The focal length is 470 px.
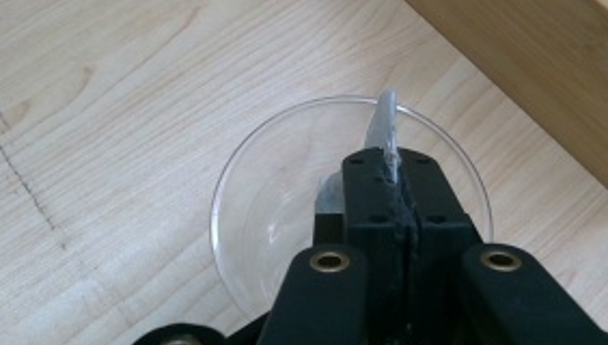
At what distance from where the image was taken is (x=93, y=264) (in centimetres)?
20.8

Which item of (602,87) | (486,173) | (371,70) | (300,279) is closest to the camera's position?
(300,279)

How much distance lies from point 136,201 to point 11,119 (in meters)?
0.077

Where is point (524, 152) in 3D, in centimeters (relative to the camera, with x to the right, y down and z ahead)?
(11.1, -1.0, 22.4)

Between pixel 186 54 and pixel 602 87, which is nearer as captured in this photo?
pixel 602 87

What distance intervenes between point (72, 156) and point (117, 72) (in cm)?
5.0

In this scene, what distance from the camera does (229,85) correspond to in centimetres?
24.6

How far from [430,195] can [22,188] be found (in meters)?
0.200

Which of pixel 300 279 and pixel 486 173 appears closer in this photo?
pixel 300 279

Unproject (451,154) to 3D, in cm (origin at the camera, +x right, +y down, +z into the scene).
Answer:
(7.3, -0.9, 22.5)

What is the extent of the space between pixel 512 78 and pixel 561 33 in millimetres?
41

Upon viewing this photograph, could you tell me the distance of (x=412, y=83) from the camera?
243 millimetres

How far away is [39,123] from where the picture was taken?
239 mm

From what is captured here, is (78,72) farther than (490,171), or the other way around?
(78,72)

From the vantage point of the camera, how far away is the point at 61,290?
20.4cm

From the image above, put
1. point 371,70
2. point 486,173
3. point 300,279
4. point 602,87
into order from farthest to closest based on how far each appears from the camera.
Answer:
point 371,70 → point 486,173 → point 602,87 → point 300,279

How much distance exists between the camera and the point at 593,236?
0.205 meters

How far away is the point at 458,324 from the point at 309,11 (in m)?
0.219

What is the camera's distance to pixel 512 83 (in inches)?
9.04

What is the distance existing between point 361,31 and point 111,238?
0.536 ft

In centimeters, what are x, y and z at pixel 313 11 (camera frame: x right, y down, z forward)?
(0.6, -8.8, 26.5)

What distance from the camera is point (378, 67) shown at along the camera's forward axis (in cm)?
24.8

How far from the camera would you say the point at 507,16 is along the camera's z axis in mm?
209
